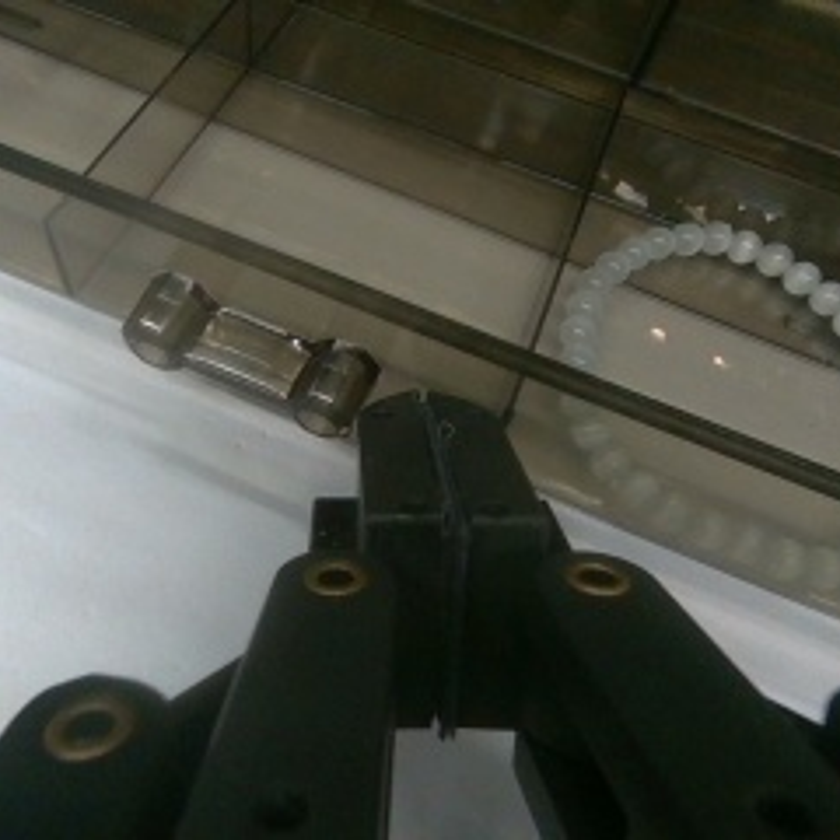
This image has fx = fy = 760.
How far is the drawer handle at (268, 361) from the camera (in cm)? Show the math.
Real size ~ 2.9 cm
Opposite edges: (138, 307), (361, 400)
Size in pixels = sqrt((361 - 138)**2 + (400 - 307)**2) = 242 px
Distance from the camera = focal length * real size / size in pixels = 760 * 2.9 / 242 = 9.1 cm
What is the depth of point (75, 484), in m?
0.114
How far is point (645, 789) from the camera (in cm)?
4.9
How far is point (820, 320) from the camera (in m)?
0.138
